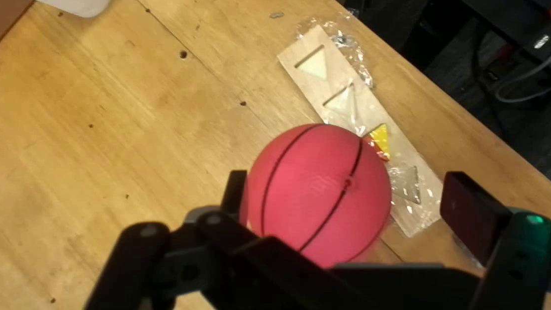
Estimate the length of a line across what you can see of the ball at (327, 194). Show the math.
Physical size ≈ 10.8 cm
Opposite edges: (255, 159), (385, 223)
Apparent size = sqrt((385 - 255)^2 + (223 - 159)^2) = 145 px
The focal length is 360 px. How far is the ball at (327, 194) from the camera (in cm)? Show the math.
Depth = focal length * physical size / apparent size = 360 * 10.8 / 145 = 26.8 cm
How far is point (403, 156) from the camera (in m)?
0.335
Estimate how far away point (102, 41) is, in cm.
42.3
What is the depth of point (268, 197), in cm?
25.9
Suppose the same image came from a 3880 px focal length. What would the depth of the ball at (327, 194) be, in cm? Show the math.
Depth = focal length * physical size / apparent size = 3880 * 10.8 / 145 = 289.0 cm
